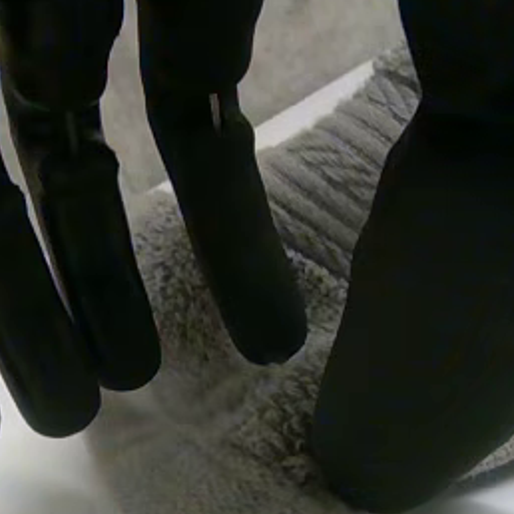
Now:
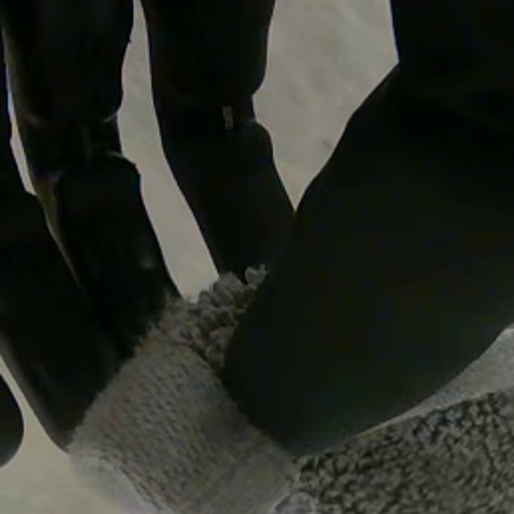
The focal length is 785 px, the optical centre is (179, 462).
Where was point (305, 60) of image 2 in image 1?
out of view
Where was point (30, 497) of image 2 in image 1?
out of view
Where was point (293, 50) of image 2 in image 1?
out of view
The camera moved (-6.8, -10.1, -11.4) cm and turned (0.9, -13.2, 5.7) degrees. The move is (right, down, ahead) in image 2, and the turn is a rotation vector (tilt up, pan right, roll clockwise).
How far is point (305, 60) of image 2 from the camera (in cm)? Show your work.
Same point in image 1: out of view, so can't triangulate
Depth by eye ≈ 63.7 cm
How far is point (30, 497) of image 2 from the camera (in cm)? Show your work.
Same point in image 1: out of view, so can't triangulate
Depth by eye ≈ 61.2 cm
